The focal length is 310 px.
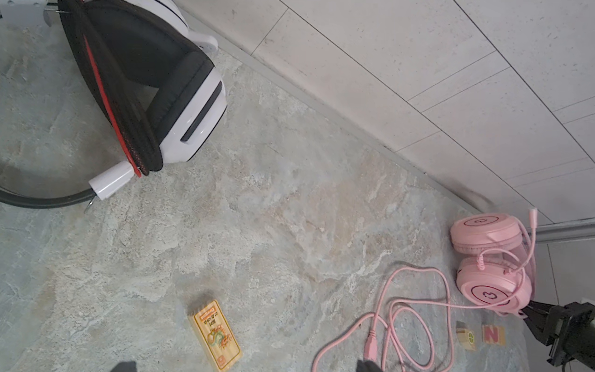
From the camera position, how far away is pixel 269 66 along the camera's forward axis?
48.2 cm

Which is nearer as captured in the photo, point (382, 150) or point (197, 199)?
point (197, 199)

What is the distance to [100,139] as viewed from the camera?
278mm

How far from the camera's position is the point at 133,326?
0.841ft

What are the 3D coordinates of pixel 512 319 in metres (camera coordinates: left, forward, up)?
(-0.445, 0.741, -0.266)

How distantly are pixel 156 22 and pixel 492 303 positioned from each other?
0.673 meters

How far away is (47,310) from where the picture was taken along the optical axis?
0.718ft

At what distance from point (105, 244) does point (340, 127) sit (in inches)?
15.07

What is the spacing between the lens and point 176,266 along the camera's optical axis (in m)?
0.295

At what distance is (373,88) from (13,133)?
461 mm

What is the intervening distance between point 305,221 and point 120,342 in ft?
0.828

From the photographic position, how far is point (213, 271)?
1.050 ft

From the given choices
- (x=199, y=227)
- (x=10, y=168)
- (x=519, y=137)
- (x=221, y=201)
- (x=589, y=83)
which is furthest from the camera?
(x=519, y=137)

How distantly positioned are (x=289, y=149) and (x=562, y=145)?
1.531 ft

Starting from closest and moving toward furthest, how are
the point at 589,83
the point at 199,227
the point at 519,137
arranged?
1. the point at 199,227
2. the point at 589,83
3. the point at 519,137

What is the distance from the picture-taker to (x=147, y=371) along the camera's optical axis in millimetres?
255

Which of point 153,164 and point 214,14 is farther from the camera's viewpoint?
point 214,14

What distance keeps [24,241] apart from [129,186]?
9.5 cm

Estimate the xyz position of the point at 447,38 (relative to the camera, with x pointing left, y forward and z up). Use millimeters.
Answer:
(-182, 435, 171)

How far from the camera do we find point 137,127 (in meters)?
0.239

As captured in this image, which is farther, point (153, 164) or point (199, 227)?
point (199, 227)

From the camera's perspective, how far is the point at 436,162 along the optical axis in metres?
0.669

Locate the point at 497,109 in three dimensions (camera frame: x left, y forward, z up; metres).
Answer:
(-0.296, 0.537, 0.107)
